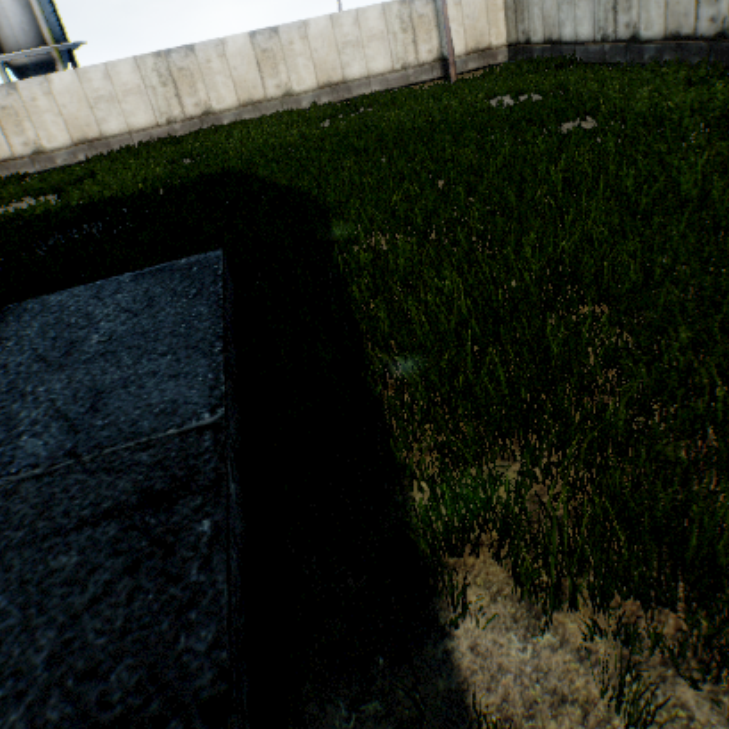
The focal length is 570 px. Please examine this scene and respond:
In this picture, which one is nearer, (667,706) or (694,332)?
(667,706)

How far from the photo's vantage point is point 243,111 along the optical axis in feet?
80.3

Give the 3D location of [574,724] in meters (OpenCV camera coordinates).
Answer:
(1.01, 1.70, 3.01)

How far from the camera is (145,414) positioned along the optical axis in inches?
189

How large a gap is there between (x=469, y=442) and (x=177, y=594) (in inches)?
89.3

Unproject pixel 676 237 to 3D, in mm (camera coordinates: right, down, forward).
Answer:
(3647, -1502, 6506)

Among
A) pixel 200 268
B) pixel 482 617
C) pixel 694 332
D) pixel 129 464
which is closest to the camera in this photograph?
pixel 482 617

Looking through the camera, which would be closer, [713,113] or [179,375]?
[179,375]

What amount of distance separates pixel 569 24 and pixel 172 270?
20.5 m

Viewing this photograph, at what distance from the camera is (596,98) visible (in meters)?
14.7

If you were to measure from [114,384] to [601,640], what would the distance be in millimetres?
4326

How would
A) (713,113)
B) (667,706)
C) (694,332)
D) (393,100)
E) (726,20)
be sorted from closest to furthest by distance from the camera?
(667,706)
(694,332)
(713,113)
(726,20)
(393,100)

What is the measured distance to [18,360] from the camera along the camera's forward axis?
6.21m

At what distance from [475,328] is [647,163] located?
18.1ft

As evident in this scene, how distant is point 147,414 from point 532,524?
3.09 m

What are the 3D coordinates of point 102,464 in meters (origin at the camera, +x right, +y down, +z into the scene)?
(-1.93, 0.70, 4.35)

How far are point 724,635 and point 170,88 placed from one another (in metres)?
26.4

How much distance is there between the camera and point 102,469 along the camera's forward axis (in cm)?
429

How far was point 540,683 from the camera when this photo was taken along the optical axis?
3.18 m

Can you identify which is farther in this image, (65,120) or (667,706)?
(65,120)

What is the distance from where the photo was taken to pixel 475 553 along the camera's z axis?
3.90 m

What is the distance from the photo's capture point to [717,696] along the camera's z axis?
9.75ft

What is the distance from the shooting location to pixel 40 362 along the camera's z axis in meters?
6.06
